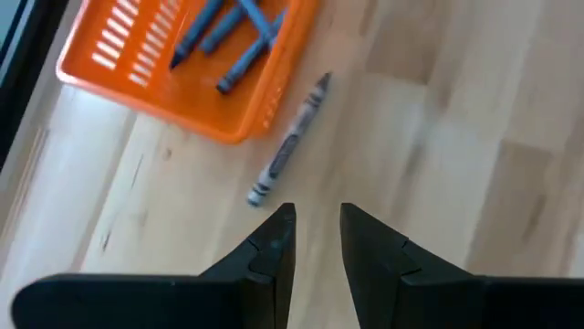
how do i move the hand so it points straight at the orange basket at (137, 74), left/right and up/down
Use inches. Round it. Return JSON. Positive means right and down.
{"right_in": -4, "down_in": -2}
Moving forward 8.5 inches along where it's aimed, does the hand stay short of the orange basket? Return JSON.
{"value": false}
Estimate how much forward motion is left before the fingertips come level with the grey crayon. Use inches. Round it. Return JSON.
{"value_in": 3}
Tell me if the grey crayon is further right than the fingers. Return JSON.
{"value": false}
